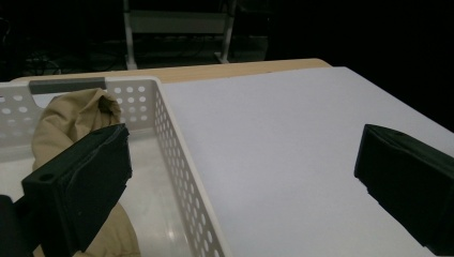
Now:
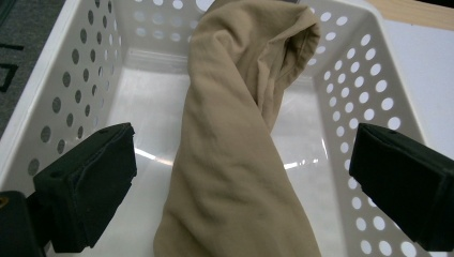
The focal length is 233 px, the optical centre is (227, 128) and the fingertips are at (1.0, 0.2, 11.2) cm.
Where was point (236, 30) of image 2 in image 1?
[61, 112]
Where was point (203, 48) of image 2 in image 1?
[38, 128]
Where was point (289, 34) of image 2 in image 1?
[89, 105]
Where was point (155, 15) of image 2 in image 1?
[9, 121]
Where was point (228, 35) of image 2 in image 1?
[57, 117]
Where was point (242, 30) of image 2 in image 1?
[65, 111]
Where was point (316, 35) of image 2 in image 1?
[113, 101]
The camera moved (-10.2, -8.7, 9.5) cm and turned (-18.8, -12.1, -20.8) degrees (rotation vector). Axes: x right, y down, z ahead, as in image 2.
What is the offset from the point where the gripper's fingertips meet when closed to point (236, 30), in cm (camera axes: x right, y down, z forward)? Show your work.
In image 1: (61, 112)
Lens distortion: small
Without the rotation = (61, 112) rotated by (18.8, 12.1, 20.8) degrees = (141, -13)
Shift in x = 141 - 236 = -95 px
Pixels from centre = 141 - 227 = -86 px
Depth = (focal length * move right - pixels from centre * move ahead) / shift = (233 * (-10.2) - (-86) * 9.5) / (-95) = (-2376.6 - (-817)) / (-95) = -1559.6 / (-95) = 16.4 cm
Right of the camera = (x - centre x) * depth / focal length = (236 - 227) * 16.4 / 233 = 0.6 cm
Down from the camera = (y - centre y) * depth / focal length = (30 - 128) * 16.4 / 233 = -6.9 cm
Offset = (right, down, depth) - fingertips = (0.6, -6.9, 16.4) - (1.0, 0.2, 11.2) = (-0.4, -7.1, 5.2) cm
Between the fingers? no
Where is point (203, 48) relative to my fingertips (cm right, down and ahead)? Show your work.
In image 1: (38, 128)
Lens distortion: small
Without the rotation = (38, 128) rotated by (18.8, 12.1, 20.8) degrees = (119, -3)
Shift in x = 119 - 203 = -84 px
Pixels from centre = 119 - 227 = -108 px
Depth = (focal length * move right - pixels from centre * move ahead) / shift = (233 * (-10.2) - (-108) * 9.5) / (-84) = (-2376.6 - (-1026)) / (-84) = -1350.6 / (-84) = 16.1 cm
Right of the camera = (x - centre x) * depth / focal length = (203 - 227) * 16.1 / 233 = -1.7 cm
Down from the camera = (y - centre y) * depth / focal length = (48 - 128) * 16.1 / 233 = -5.5 cm
Offset = (right, down, depth) - fingertips = (-1.7, -5.5, 16.1) - (1.0, 0.2, 11.2) = (-2.7, -5.7, 4.9) cm
Between the fingers? no
